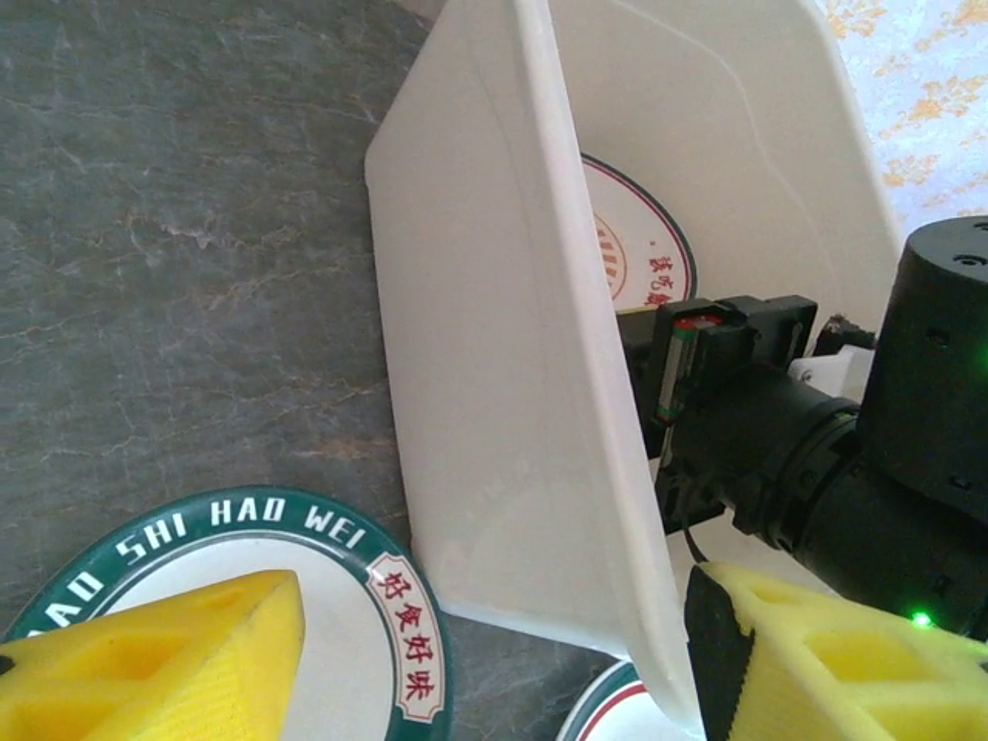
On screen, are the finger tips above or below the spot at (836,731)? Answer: above
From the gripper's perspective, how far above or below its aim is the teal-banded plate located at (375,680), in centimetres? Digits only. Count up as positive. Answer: -17.6
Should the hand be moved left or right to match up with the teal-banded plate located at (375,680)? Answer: left
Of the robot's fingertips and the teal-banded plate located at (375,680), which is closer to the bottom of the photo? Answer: the teal-banded plate located at (375,680)
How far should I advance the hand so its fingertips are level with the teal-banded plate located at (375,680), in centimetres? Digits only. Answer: 11.8
